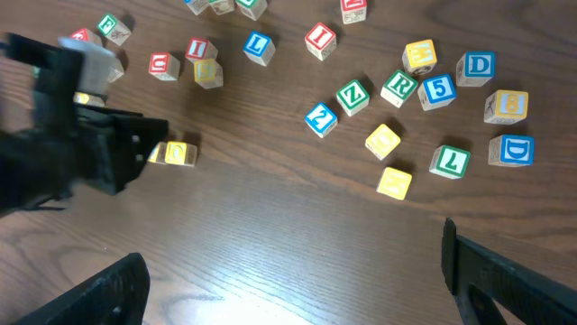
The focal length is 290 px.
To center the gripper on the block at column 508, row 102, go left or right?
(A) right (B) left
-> A
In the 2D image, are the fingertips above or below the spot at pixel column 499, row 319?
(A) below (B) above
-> B
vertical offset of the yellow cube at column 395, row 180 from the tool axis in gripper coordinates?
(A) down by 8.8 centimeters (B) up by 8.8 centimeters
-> A
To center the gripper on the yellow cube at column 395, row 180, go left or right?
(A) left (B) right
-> B
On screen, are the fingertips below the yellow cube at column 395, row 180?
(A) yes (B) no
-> A
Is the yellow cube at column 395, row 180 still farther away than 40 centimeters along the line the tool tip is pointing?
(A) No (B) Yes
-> A
